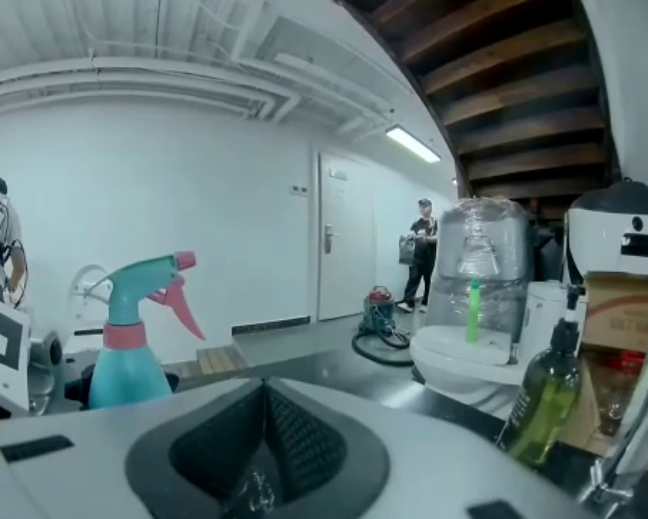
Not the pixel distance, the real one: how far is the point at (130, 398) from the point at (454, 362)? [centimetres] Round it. 93
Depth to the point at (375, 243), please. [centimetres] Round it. 304
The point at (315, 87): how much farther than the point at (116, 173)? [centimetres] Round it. 49
